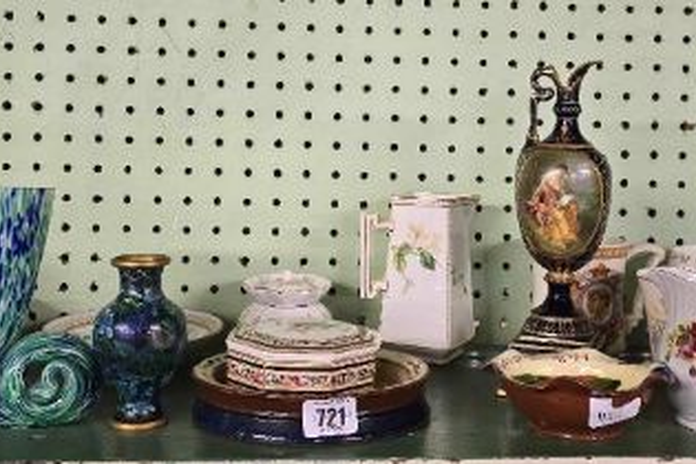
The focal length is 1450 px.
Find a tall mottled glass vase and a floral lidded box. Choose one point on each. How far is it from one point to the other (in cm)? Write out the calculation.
Tall mottled glass vase: at (5, 308), depth ~ 110.5 cm
Floral lidded box: at (301, 354), depth ~ 108.8 cm
Gap across the image ~ 22.9 cm
Depth gap = 110.5 - 108.8 = 1.7 cm
Total distance = sqrt(gap across the image**2 + depth gap**2) = sqrt(22.9**2 + 1.7**2) = 23.0 cm
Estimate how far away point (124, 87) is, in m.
1.415
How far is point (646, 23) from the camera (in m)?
1.452
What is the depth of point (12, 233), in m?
1.098
